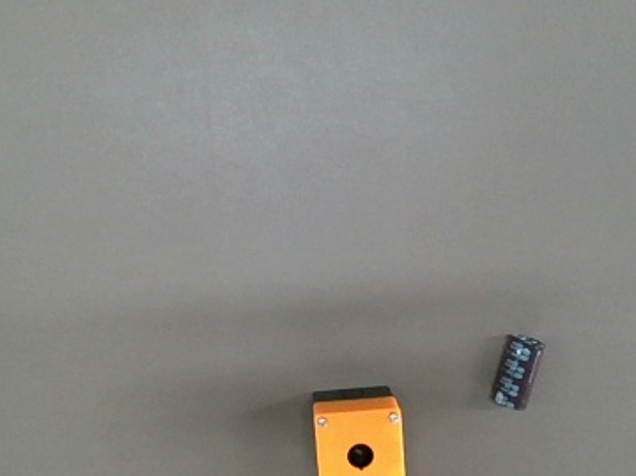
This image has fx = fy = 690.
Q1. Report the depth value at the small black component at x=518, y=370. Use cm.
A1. around 60.8 cm

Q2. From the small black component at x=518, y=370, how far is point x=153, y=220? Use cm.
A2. around 34.8 cm

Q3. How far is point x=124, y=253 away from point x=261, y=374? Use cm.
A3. around 16.5 cm

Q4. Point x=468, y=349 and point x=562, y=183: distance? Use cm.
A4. around 16.9 cm

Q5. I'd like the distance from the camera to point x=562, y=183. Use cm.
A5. around 61.3 cm

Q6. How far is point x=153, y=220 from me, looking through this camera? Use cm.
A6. around 60.4 cm

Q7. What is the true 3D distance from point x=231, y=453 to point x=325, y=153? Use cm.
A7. around 29.0 cm

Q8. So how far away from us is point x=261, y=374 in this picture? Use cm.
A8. around 62.2 cm

